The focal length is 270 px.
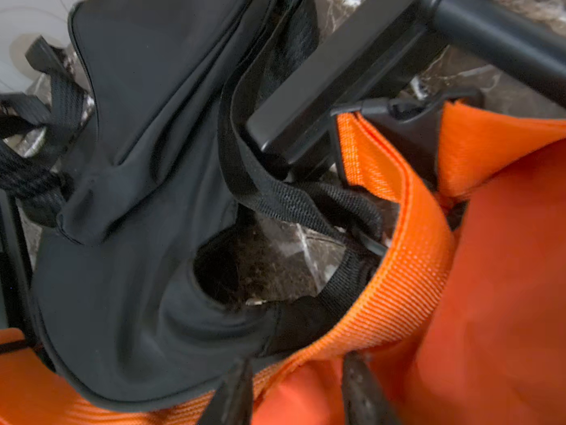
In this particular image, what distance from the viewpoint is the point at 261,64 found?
0.17 metres

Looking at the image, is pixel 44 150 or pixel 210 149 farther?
pixel 44 150

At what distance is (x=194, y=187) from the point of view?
177 mm

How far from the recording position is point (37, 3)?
30.9 centimetres

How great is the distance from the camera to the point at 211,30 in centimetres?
16.8

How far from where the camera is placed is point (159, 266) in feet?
0.56

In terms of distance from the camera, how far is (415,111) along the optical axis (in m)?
0.11

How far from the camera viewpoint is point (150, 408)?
0.437 feet

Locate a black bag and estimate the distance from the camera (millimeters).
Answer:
[145, 183], 175 millimeters

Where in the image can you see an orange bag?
[542,287]

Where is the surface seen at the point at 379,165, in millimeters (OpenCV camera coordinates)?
(39, -17, 107)

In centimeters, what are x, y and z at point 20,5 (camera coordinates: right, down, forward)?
(-27.5, -20.3, 30.2)

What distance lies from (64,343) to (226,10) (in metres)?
0.21

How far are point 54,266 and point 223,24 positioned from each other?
184 millimetres

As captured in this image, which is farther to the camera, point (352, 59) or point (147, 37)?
point (147, 37)

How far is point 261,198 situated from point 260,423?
96 mm

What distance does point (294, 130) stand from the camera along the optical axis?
0.13m

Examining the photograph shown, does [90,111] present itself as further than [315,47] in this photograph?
Yes

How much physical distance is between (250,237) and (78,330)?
0.12 m
